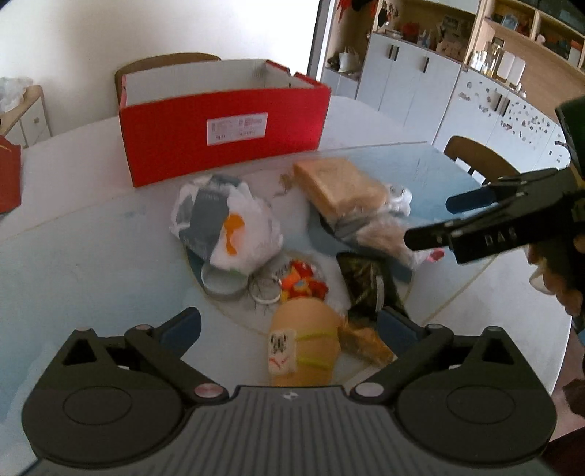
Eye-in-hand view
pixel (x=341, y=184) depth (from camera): 0.30 metres
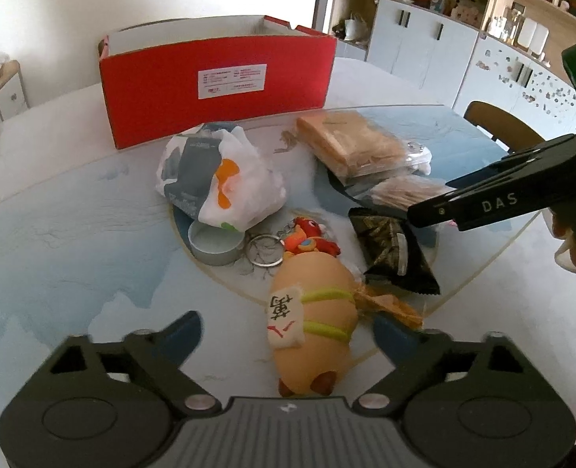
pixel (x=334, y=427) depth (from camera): 0.05 metres
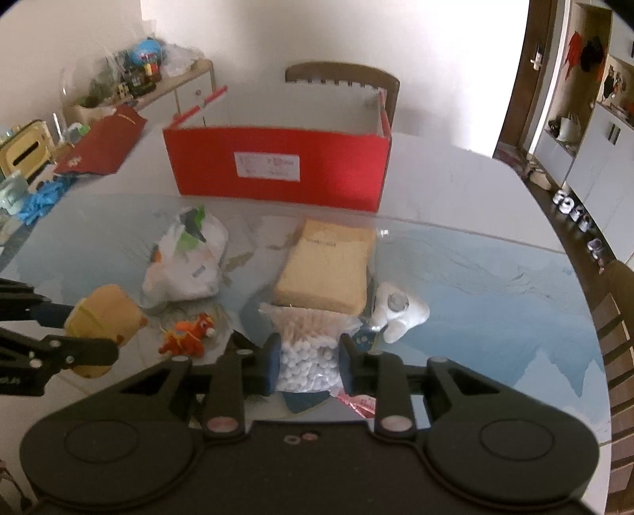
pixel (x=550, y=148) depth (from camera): 1.84 metres
